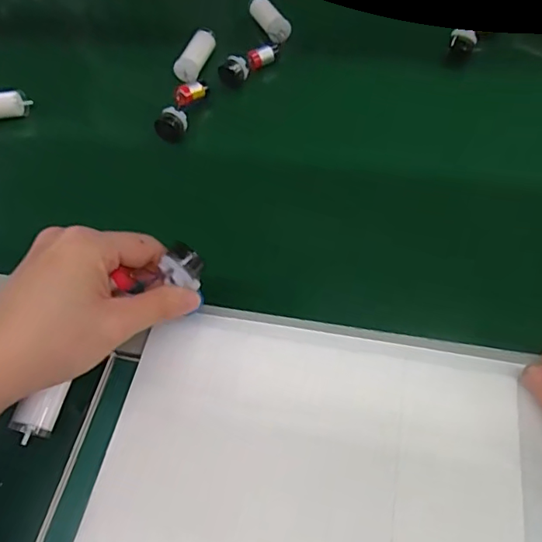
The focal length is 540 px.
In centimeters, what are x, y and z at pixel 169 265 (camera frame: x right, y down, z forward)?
(-5.4, -0.3, 28.6)

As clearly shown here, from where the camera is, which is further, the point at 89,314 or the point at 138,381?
the point at 138,381

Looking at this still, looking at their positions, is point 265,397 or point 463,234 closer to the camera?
point 265,397

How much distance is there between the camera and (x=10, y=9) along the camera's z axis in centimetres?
69.3

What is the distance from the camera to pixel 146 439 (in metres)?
0.29

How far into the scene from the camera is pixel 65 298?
0.837ft

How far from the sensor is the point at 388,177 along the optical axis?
575 mm

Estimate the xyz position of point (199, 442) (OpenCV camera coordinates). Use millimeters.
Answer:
(-39, 93, 292)

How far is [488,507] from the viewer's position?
0.846 ft

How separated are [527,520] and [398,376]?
8.9 centimetres

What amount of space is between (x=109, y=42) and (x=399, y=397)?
0.69m

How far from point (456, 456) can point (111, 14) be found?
28.16 inches

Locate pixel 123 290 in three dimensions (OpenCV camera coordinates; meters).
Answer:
(-0.080, 0.011, 0.289)

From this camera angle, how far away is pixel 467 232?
557 mm

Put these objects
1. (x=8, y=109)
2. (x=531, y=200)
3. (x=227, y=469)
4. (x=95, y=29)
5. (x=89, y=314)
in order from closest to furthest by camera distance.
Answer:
(x=89, y=314), (x=227, y=469), (x=8, y=109), (x=531, y=200), (x=95, y=29)

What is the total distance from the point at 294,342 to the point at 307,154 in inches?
12.38

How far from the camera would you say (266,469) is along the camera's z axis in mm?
285

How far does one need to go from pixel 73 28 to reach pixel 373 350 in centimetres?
66.8

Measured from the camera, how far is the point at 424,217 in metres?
0.57

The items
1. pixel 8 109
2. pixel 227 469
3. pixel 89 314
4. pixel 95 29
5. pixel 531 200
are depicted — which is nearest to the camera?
pixel 89 314

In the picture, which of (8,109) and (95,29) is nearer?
(8,109)

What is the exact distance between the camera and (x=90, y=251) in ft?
0.87
